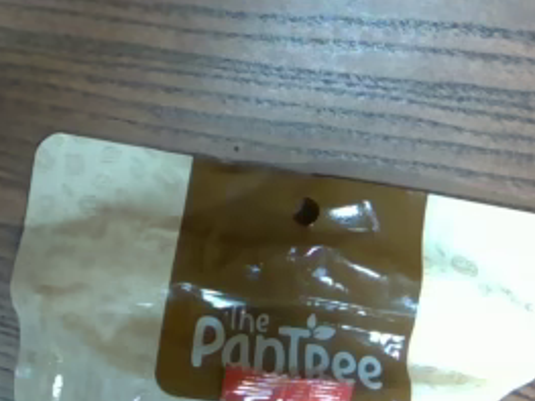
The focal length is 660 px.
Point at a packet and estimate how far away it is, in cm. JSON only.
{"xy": [200, 267], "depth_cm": 18.0}
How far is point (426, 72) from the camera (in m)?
0.189
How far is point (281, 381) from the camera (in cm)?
17.3
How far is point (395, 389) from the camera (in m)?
0.179
